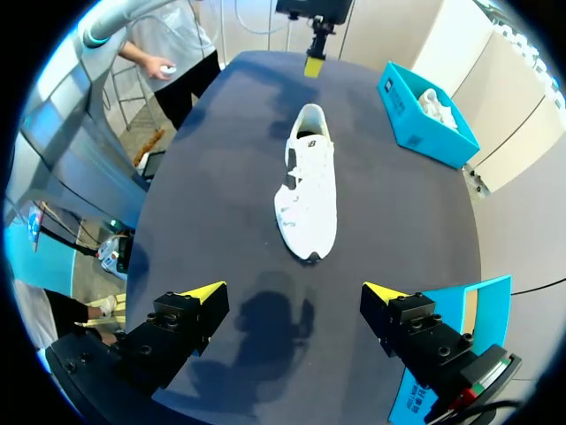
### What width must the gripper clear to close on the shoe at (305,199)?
about 8.7 centimetres

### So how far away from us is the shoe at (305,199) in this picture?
about 29.5 centimetres

